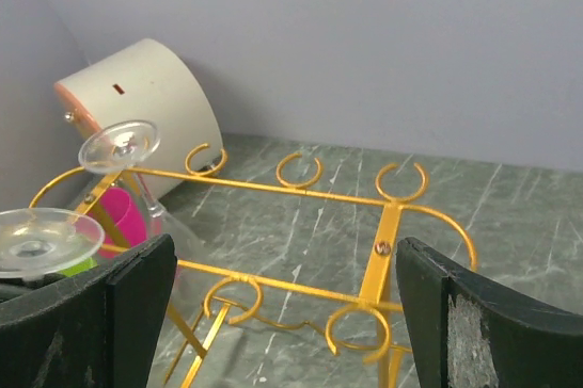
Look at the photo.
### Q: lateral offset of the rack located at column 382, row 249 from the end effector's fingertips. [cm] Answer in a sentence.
I need to move sideways to line up with the rack located at column 382, row 249, and the move is 5.2 centimeters right.

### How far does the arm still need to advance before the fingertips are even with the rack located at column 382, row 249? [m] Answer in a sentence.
Along the gripper's pointing direction, the rack located at column 382, row 249 lies ahead of the fingertips by 0.054 meters.

